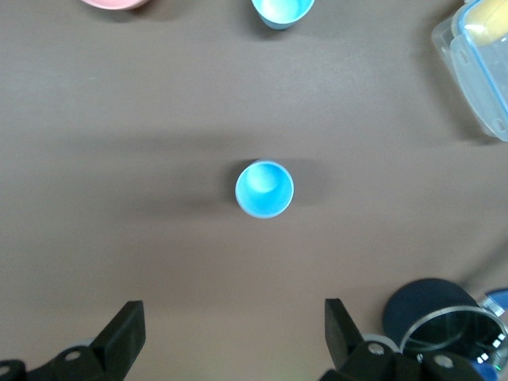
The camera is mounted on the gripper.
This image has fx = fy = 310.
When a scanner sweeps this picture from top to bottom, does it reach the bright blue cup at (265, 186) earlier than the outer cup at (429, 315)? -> yes
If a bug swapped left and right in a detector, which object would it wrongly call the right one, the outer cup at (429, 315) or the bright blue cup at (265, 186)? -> the bright blue cup
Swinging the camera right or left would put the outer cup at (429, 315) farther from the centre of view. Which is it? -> left
